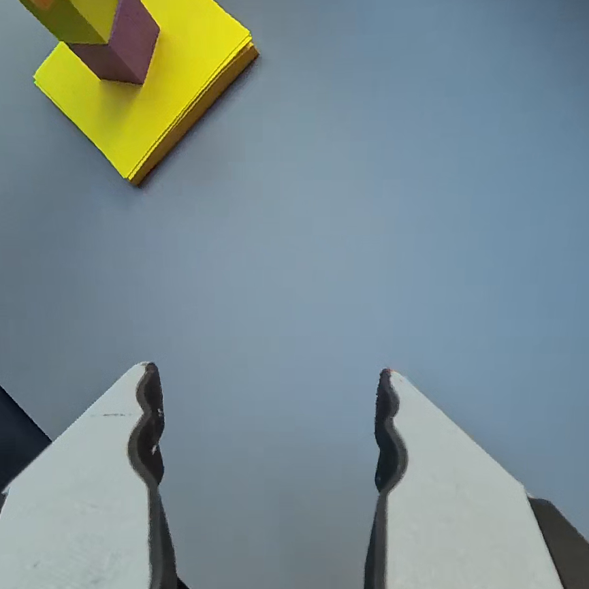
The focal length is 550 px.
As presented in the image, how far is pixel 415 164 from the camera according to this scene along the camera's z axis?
0.236m

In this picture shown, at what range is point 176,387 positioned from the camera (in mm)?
236

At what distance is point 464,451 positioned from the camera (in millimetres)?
100

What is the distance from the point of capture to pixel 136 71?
26.3 cm

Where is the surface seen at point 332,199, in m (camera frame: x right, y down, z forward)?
(0.015, -0.035, 0.242)

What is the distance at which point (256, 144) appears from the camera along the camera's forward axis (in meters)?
0.258

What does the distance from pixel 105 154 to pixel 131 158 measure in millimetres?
15

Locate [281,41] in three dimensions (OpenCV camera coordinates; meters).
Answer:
(-0.006, -0.102, 0.267)

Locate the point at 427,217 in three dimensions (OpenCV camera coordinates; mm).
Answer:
(52, -26, 229)

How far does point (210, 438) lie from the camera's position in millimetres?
226

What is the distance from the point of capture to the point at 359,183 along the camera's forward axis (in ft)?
0.788

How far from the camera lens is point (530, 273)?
0.698 ft

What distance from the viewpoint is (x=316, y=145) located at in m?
0.250
